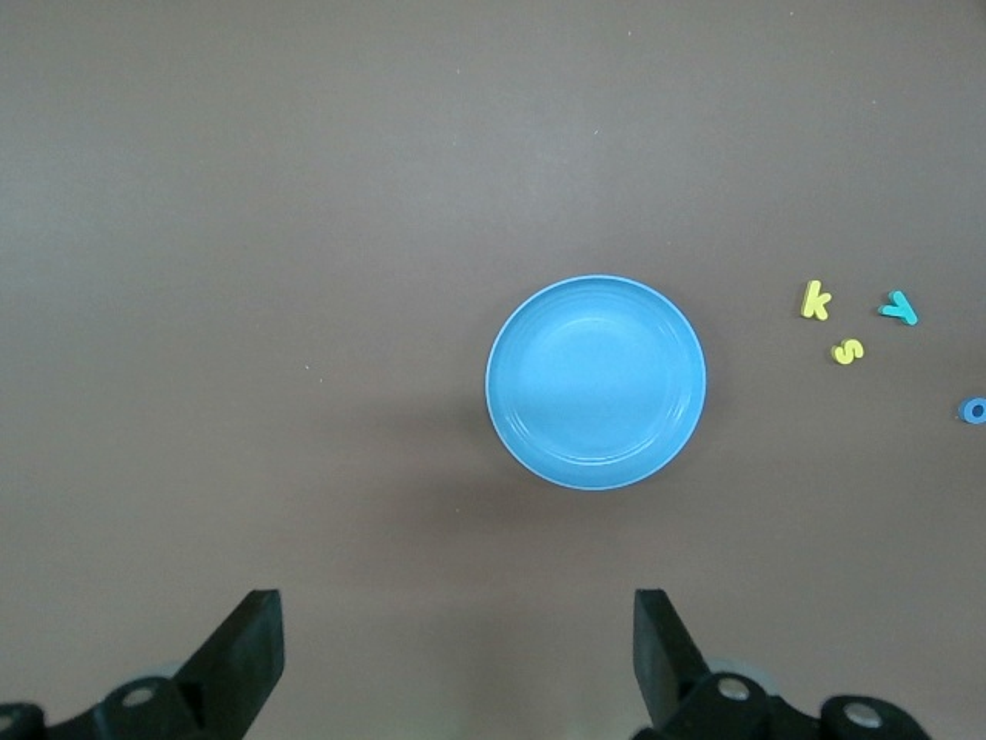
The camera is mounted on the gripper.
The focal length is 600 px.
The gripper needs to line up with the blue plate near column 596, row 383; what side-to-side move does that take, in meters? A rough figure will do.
0.10 m to the right.
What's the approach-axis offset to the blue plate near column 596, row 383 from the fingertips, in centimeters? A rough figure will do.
39 cm.
